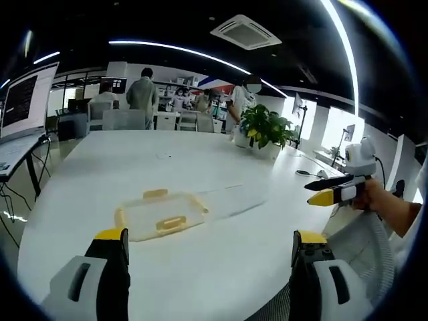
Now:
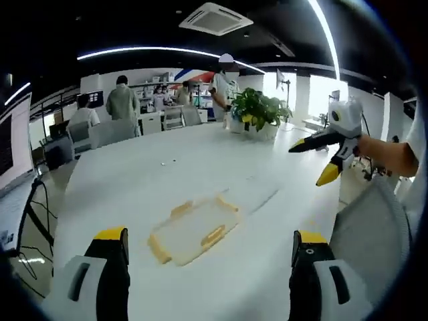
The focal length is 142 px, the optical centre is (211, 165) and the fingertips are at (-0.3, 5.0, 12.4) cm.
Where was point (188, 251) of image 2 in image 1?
[145, 231]
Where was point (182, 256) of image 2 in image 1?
[137, 233]
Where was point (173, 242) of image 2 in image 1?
[136, 220]
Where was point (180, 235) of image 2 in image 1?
[145, 216]
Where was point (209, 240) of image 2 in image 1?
[165, 226]
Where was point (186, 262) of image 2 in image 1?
[139, 239]
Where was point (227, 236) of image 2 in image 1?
[187, 230]
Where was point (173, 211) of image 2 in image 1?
[145, 194]
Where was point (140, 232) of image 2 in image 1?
[113, 203]
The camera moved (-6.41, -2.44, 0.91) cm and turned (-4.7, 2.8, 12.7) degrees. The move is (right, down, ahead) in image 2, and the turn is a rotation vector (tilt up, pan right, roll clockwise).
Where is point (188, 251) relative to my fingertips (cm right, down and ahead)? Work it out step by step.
In image 1: (145, 231)
Lens distortion: too large to triangulate
Estimated depth: about 22.0 cm
Right of the camera: about -4.1 cm
Down from the camera: about 15.5 cm
Offset = (right, down, depth) - fingertips = (-4.1, 15.5, 22.0) - (-0.3, 5.0, 12.4) = (-3.8, 10.5, 9.6) cm
Is that point where the fingertips would close? no
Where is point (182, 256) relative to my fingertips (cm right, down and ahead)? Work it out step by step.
In image 1: (137, 233)
Lens distortion: too large to triangulate
Estimated depth: about 21.1 cm
Right of the camera: about -5.1 cm
Down from the camera: about 16.1 cm
Offset = (right, down, depth) - fingertips = (-5.1, 16.1, 21.1) - (-0.3, 5.0, 12.4) = (-4.8, 11.1, 8.7) cm
Is that point where the fingertips would close? no
